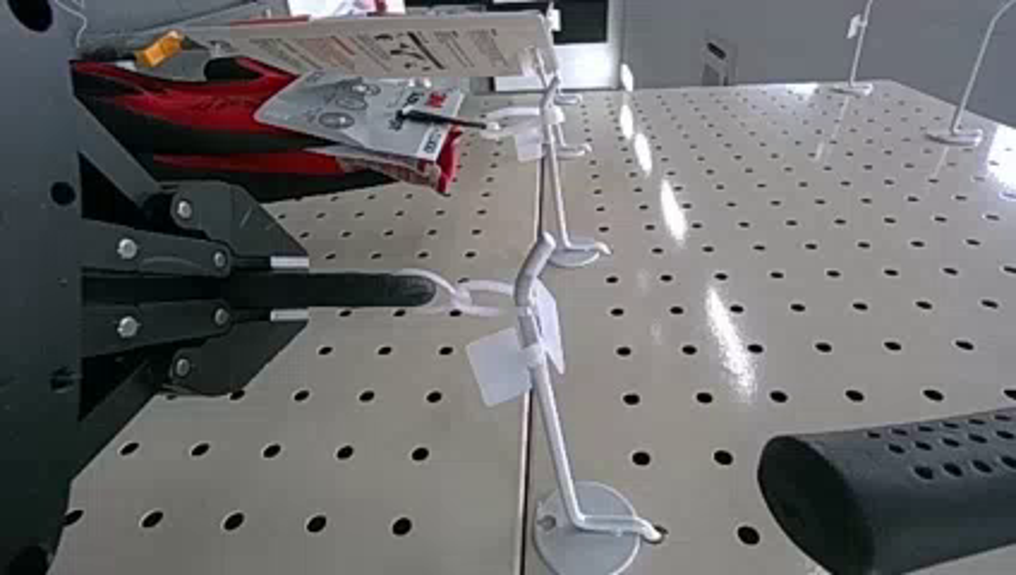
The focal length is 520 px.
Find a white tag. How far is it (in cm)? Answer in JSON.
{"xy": [499, 360], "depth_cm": 12.6}
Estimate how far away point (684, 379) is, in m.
0.22
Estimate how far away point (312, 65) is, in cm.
44.2
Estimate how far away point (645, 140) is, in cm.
46.2
